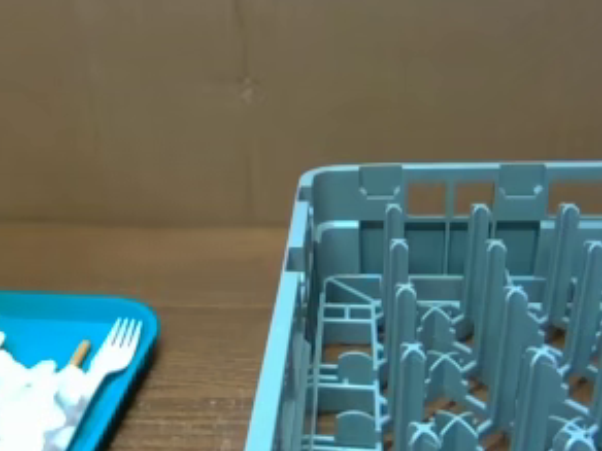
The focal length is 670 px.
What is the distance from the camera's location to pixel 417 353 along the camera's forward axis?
0.292 m

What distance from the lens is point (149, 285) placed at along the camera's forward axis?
0.546 m

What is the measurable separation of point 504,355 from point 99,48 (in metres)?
0.431

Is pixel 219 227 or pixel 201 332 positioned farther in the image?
pixel 219 227

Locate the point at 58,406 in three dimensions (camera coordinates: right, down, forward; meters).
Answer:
(-0.134, 0.100, 0.355)

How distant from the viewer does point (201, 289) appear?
536mm

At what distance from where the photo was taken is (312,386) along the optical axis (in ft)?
1.249

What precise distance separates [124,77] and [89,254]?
166 mm

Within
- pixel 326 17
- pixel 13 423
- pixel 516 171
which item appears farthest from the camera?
pixel 326 17

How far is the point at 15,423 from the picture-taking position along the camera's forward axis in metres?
0.339

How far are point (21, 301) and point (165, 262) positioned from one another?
132 millimetres

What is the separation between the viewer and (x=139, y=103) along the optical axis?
61.0cm

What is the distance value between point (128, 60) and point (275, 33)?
5.33 inches

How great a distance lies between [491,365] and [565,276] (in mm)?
85

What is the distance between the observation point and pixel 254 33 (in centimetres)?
57.4

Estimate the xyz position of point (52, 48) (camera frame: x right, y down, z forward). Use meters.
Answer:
(-0.228, -0.163, 0.597)

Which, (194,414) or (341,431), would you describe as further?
(194,414)

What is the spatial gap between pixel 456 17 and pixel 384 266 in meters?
0.224

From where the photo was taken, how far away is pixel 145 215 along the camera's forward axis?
25.80 inches

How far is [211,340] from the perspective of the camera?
0.465m

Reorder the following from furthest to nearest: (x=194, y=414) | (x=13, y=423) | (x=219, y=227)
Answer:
(x=219, y=227), (x=194, y=414), (x=13, y=423)

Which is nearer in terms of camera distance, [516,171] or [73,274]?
[516,171]

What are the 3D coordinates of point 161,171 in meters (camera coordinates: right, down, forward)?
(-0.134, -0.051, 0.635)
